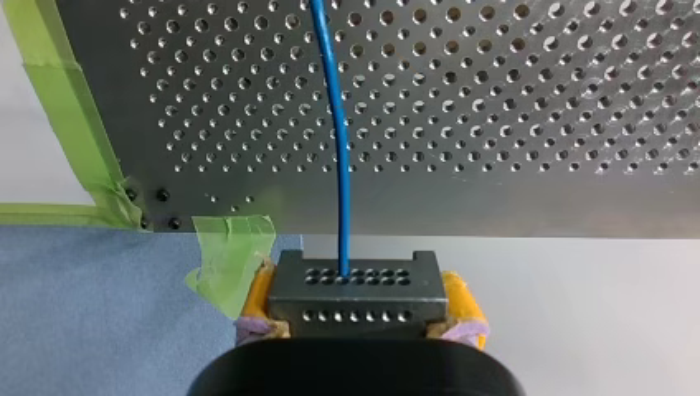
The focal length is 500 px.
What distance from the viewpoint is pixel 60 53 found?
348 mm

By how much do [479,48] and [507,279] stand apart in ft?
0.721

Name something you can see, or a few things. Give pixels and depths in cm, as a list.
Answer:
- dark connector (354, 287): 11.7 cm

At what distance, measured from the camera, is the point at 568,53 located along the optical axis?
1.022 ft

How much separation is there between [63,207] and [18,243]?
113mm

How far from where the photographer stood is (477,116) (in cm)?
34.3

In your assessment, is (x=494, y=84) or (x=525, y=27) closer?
(x=525, y=27)

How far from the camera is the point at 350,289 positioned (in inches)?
4.57

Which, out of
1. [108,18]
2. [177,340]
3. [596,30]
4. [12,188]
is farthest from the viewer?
[177,340]

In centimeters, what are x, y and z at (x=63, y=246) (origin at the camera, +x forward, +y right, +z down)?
(51.9, -30.0, 3.6)

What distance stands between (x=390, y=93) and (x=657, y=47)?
0.541 ft

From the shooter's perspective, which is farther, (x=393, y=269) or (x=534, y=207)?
(x=534, y=207)

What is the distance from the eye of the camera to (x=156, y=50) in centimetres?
33.9

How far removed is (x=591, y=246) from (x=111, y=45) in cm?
39.1

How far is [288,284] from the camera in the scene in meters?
0.118

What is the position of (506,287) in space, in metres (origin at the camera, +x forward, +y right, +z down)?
(0.456, 0.141, 0.070)

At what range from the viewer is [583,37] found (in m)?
0.307

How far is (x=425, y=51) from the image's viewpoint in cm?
32.0
